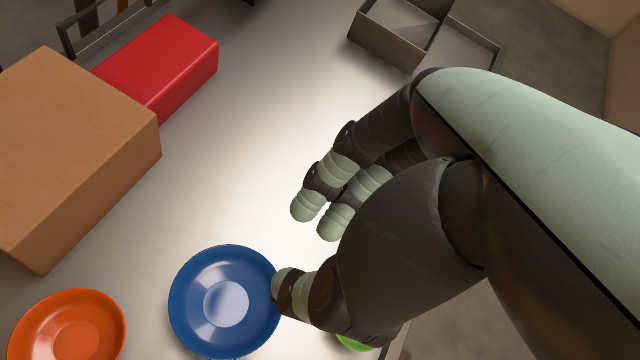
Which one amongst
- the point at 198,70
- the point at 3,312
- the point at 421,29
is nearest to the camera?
the point at 3,312

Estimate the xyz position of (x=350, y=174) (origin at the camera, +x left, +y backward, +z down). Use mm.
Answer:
(-13, -166, -2)

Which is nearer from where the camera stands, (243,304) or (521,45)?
(243,304)

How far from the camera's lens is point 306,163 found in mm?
829

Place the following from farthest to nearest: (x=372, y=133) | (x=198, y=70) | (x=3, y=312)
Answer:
(x=198, y=70) → (x=3, y=312) → (x=372, y=133)

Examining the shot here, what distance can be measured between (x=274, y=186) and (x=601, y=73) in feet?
10.667

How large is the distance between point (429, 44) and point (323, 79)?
316mm

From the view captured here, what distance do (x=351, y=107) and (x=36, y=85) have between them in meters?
0.624

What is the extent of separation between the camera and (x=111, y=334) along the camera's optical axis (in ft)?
1.892

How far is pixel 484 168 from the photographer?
0.236ft

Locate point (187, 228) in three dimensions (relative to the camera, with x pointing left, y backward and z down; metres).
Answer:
(0.241, -0.695, 0.088)

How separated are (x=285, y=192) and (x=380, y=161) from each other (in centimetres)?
62.1

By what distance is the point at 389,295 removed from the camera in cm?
8.6

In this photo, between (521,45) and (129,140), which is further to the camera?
(521,45)

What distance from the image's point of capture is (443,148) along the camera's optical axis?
3.51 inches

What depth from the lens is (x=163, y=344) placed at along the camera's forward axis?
601 mm

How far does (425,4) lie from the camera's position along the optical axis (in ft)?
3.890

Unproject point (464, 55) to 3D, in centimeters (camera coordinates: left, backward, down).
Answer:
(-44.1, -116.6, -38.0)

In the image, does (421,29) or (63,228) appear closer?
(63,228)

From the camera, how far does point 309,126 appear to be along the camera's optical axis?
0.878 m

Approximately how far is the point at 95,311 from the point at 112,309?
0.102 ft

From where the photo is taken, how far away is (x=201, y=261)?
64.2 centimetres

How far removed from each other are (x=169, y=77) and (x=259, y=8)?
406mm
